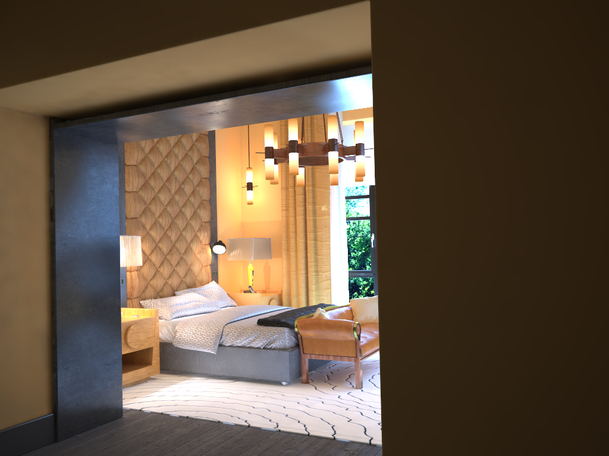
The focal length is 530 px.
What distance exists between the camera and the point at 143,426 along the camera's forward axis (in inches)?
151

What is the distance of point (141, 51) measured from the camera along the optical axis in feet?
8.23

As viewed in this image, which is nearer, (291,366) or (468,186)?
(468,186)

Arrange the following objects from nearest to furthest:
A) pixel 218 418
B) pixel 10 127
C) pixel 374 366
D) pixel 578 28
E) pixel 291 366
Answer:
pixel 578 28
pixel 10 127
pixel 218 418
pixel 291 366
pixel 374 366

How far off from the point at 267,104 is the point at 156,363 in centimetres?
317

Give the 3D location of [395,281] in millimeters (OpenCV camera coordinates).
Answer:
(336, 158, 1954)

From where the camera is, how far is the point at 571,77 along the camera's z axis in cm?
170

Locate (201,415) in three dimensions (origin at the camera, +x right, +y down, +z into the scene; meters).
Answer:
(-0.79, 1.34, 4.01)

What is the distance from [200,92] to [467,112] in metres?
1.79

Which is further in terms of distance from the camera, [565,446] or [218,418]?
[218,418]

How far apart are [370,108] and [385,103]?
5255 millimetres

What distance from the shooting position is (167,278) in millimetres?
6312

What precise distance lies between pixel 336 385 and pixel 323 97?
9.23 feet

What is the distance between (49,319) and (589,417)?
322cm

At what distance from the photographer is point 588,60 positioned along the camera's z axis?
5.52 ft

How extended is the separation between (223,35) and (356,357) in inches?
125

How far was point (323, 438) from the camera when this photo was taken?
3.49 meters

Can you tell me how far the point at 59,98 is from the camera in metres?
3.17

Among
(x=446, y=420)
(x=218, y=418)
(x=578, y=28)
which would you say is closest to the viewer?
(x=578, y=28)

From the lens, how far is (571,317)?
1698 millimetres

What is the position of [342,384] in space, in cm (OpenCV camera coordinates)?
(35, 133, 483)

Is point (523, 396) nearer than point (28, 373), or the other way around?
point (523, 396)

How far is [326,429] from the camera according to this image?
363 centimetres
